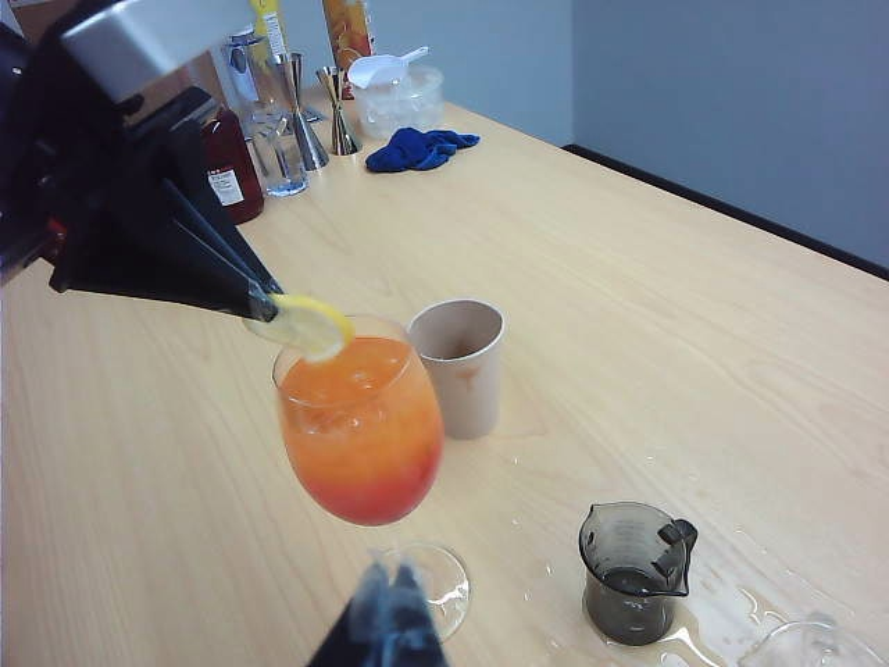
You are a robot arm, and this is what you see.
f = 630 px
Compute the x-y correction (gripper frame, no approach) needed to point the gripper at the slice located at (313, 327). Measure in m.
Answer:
left 0.060, then down 0.070
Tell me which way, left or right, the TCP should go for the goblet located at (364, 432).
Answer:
left
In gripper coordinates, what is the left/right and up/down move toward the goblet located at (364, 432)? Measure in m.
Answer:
left 0.032, then down 0.099
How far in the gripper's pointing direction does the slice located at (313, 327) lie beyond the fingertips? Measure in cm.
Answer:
18.8
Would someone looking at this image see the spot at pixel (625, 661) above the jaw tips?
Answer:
no
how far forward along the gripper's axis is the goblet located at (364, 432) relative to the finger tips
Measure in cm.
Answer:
14.8
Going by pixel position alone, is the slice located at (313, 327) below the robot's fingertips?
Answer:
no
